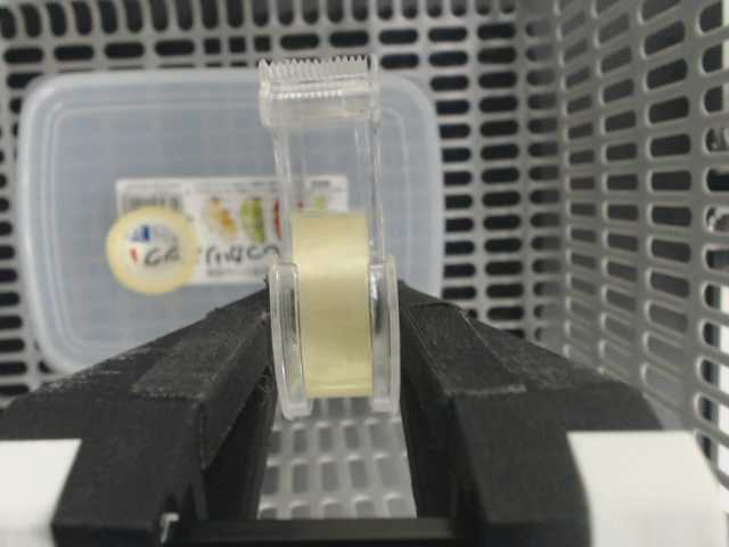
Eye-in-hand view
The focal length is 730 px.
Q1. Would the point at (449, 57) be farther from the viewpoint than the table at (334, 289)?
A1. I can't tell, because I don't see any table.

Q2. Where in the image can you see a food container?
A2. (81, 205)

